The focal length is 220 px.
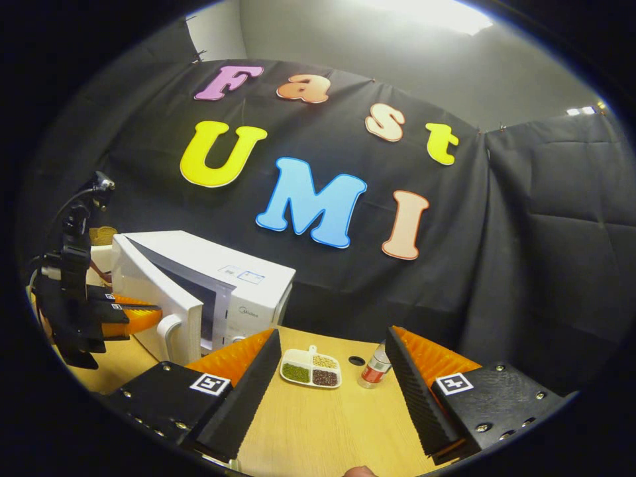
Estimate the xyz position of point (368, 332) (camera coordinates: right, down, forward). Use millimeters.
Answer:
(191, 418, 738)

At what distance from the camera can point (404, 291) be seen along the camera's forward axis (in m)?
0.740

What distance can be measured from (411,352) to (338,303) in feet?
2.170

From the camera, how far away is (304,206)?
28.18 inches

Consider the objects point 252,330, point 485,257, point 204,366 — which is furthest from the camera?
point 485,257

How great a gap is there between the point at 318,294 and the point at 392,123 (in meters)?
0.843

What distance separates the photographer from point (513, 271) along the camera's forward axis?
0.508 metres

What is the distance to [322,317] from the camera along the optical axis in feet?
2.391

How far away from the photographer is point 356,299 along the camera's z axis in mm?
735

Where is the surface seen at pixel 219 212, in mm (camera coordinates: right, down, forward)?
(-353, -104, 695)

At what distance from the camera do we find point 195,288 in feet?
1.055

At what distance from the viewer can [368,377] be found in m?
0.383

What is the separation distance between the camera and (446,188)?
74.0 cm

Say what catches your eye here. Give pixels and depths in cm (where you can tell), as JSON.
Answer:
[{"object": "table", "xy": [333, 423]}, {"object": "food tray", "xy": [311, 367], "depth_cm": 42.6}]

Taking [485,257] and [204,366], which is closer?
[204,366]

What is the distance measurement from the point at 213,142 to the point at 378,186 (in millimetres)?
669

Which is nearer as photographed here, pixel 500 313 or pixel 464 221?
pixel 500 313

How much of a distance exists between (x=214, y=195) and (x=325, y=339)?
686 mm
